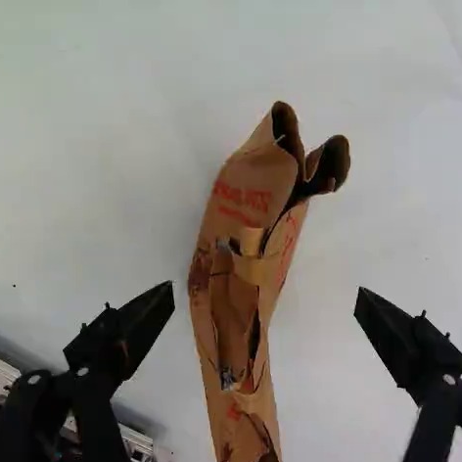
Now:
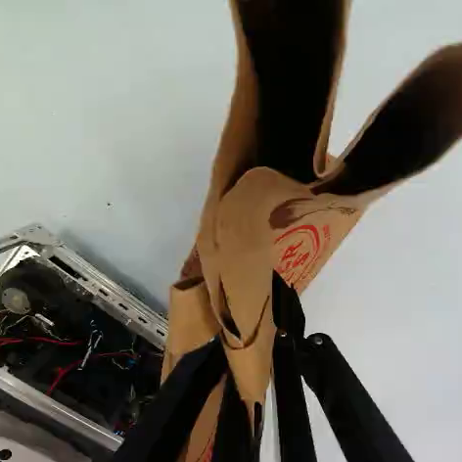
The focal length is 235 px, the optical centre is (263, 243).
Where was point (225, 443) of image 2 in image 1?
on the gripper
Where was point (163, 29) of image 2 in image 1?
[62, 100]
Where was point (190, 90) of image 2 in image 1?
[98, 158]
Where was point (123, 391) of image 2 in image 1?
out of view
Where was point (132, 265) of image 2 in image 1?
[48, 349]
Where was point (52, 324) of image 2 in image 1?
out of view
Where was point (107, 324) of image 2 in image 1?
hidden
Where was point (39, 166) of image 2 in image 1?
out of view
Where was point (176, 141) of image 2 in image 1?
[87, 211]
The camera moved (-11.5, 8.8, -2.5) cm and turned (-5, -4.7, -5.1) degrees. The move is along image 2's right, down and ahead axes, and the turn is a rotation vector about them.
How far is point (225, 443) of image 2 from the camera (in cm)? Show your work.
In image 1: it moves with the camera, so can't triangulate
Depth by eye ≈ 8.1 cm
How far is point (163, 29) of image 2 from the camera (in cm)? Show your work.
In image 1: (62, 100)
Lens distortion: too large to triangulate
Depth by eye ≈ 45.3 cm
